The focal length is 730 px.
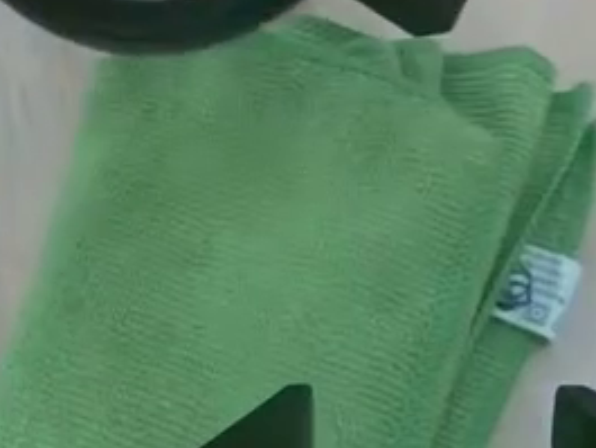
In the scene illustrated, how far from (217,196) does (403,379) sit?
62 mm

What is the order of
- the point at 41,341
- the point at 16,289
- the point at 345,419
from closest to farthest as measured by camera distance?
the point at 345,419 < the point at 41,341 < the point at 16,289

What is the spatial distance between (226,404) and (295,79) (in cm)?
7.8

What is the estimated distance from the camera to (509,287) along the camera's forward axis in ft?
0.58

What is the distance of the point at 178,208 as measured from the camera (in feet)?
0.58

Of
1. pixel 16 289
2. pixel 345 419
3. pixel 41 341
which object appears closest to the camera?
pixel 345 419

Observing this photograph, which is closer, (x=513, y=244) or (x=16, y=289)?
(x=513, y=244)

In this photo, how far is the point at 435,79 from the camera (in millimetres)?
182

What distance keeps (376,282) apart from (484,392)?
3.9 centimetres

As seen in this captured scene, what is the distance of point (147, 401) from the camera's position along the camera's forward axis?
0.534ft

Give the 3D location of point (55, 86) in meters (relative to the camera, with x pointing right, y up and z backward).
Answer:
(-0.079, 0.044, -0.250)

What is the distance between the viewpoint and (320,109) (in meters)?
0.18

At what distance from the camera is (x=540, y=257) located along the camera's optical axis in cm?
17.8

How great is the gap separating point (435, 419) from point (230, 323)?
50 millimetres

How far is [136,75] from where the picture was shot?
191 millimetres

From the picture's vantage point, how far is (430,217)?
16.1cm

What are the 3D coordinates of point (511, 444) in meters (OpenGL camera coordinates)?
(0.050, -0.051, -0.163)

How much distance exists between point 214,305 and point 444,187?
0.191 feet

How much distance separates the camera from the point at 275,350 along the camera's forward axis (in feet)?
0.52

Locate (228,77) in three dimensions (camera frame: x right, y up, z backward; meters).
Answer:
(-0.017, 0.035, -0.184)

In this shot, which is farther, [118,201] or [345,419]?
[118,201]

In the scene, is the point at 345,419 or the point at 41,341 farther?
the point at 41,341

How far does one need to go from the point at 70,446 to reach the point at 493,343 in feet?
0.33
